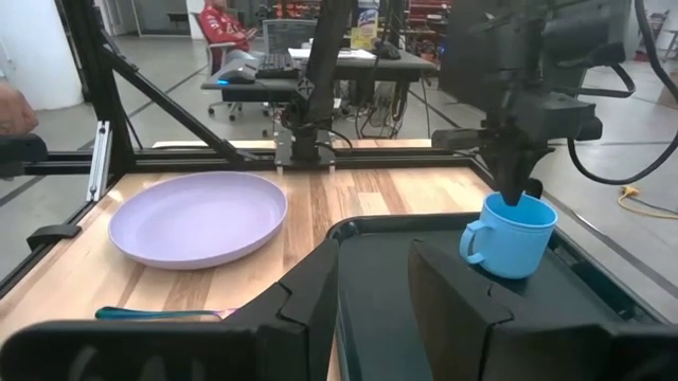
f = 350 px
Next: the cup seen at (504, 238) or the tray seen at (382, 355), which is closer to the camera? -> the tray
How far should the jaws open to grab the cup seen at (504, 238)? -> about 0.088 m
